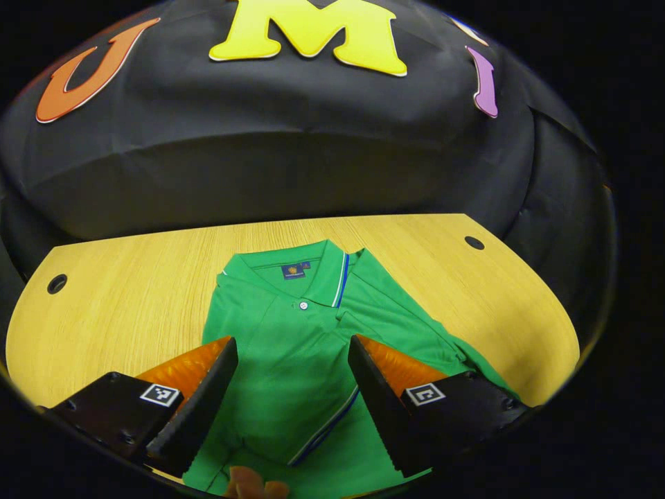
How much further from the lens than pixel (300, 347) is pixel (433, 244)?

192 millimeters.

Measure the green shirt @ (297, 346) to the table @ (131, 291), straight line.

212 millimeters.

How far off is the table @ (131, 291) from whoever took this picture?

178 millimeters.

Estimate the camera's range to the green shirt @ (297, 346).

181 millimeters.

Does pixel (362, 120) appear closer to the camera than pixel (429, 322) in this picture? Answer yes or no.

No.

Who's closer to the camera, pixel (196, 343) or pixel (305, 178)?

Pixel (196, 343).

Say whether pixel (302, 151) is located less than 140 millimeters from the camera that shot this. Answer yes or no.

No.

